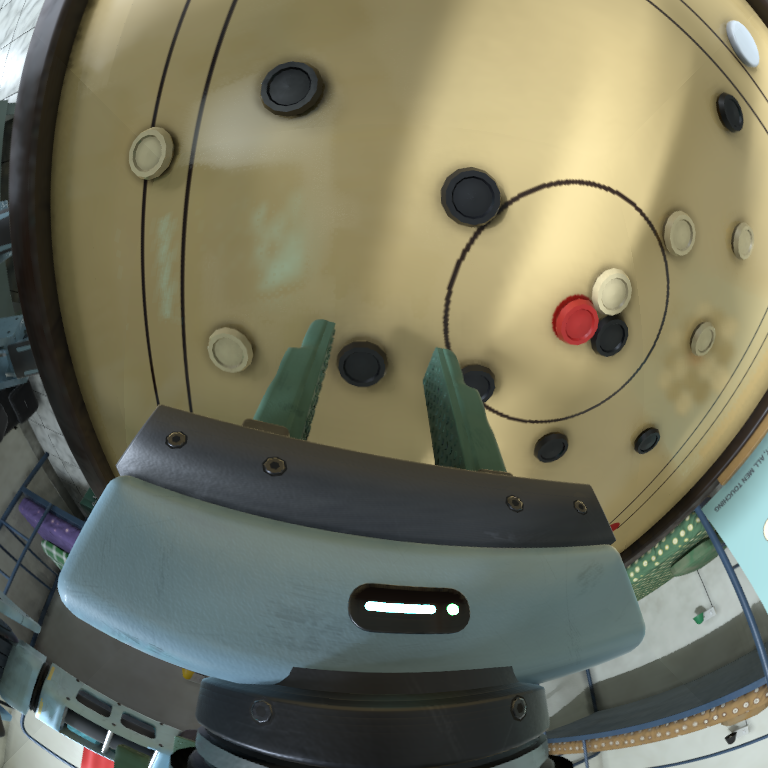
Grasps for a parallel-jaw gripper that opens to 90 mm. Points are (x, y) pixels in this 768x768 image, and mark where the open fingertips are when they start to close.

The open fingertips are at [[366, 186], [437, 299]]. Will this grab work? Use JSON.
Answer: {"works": false, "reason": "misses"}

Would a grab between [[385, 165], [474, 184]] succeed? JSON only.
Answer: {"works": false, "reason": "finger_hits_object"}

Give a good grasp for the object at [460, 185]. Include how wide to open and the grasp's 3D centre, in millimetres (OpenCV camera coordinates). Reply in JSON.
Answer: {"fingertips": [[459, 245], [476, 147]], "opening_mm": 53, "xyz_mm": [42, -93, 142]}

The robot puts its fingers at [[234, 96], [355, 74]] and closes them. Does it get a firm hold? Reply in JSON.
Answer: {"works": true}

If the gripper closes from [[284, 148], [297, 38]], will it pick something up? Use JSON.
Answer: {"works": true}

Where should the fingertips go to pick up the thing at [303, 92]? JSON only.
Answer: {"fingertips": [[254, 127], [336, 56]]}

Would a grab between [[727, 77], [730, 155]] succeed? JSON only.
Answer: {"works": true}

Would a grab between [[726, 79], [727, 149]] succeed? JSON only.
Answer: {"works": true}

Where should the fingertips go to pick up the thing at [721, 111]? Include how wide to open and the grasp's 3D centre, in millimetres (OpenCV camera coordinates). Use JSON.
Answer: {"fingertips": [[717, 78], [734, 146]], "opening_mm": 53, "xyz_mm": [237, -188, 77]}

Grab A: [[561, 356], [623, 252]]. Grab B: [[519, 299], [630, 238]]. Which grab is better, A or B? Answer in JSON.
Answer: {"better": "A", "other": "misses"}

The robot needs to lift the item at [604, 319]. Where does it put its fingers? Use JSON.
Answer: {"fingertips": [[559, 357], [630, 257]]}

